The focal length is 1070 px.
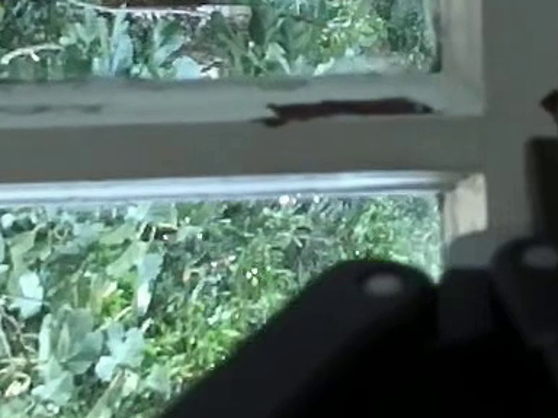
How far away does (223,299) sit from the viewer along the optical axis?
323.1 cm

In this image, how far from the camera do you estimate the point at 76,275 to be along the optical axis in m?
3.23

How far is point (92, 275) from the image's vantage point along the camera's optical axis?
10.577 ft

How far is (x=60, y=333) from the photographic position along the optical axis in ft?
10.75

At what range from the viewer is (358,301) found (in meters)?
0.12

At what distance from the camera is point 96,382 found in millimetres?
3300

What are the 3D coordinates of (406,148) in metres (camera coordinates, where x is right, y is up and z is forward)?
(0.022, 0.011, 0.188)

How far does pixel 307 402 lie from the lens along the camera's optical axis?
0.10 metres

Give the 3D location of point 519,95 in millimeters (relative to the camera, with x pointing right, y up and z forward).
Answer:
(42, 20, 183)

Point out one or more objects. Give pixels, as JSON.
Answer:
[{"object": "window", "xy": [115, 138]}]

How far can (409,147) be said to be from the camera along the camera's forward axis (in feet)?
0.61

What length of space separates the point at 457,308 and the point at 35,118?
0.10 m

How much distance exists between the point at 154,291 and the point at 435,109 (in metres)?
3.07
